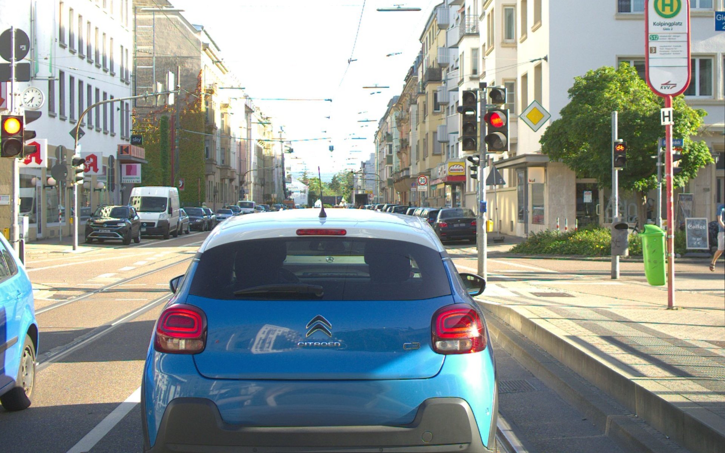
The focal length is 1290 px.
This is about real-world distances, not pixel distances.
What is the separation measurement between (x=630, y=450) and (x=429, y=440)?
103 inches

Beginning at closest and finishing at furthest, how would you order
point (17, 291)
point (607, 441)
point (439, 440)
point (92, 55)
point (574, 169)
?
point (439, 440) → point (607, 441) → point (17, 291) → point (574, 169) → point (92, 55)

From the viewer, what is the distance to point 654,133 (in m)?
38.0

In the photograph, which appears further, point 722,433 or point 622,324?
point 622,324

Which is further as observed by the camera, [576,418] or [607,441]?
[576,418]

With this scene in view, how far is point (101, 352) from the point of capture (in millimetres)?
13385

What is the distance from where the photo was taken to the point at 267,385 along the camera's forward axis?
5.74 metres

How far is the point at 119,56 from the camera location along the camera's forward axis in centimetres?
6811

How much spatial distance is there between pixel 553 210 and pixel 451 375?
44.0 m

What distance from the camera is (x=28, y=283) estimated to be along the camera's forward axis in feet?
30.8

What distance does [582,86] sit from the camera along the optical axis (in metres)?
48.3

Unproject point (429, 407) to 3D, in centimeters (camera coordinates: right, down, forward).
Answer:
(31, 82, 574)

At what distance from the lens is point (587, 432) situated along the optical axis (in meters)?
8.78

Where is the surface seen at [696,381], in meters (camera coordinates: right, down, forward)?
(2.31, 1.08, 8.87)

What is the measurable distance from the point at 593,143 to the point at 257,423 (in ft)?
121

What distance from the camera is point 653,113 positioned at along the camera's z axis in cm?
3884

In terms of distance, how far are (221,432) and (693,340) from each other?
712cm

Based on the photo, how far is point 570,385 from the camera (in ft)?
33.6

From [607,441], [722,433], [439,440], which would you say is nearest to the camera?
[439,440]

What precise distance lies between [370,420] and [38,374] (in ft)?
14.9

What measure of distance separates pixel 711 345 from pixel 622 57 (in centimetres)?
3816

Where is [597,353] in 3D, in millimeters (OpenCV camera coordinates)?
(1919, 1058, 10465)

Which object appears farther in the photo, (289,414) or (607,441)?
(607,441)
